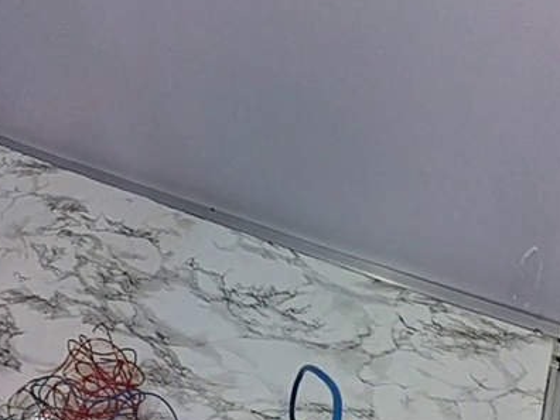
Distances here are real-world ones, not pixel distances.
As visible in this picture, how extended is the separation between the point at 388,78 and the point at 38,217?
1.825ft

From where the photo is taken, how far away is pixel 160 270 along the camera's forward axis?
615 millimetres

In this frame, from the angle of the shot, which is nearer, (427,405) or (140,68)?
(427,405)

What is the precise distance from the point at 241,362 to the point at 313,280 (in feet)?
0.471

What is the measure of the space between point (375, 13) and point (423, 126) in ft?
0.417

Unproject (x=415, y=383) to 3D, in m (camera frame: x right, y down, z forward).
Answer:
(0.142, 0.185, 0.481)

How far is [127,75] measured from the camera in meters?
0.639

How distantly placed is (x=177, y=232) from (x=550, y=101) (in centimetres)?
49.5

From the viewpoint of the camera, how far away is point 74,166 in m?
0.803

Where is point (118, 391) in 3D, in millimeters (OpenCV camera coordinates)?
(-178, 192, 483)

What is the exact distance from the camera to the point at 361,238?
2.022 ft

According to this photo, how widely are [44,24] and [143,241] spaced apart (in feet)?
1.214

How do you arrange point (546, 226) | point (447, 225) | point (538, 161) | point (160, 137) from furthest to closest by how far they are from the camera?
point (160, 137) > point (447, 225) > point (546, 226) > point (538, 161)

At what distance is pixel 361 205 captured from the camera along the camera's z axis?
0.586m

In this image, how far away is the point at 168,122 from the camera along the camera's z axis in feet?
2.152

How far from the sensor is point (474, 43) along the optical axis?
0.405 meters

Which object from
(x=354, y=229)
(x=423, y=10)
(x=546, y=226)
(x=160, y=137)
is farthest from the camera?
(x=160, y=137)

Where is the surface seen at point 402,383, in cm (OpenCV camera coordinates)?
(12.8, 18.5, 48.4)

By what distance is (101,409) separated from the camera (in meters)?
0.466

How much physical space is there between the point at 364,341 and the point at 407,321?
0.061 m

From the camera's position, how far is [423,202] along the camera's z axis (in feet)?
1.767

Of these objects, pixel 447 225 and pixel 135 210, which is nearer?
pixel 447 225
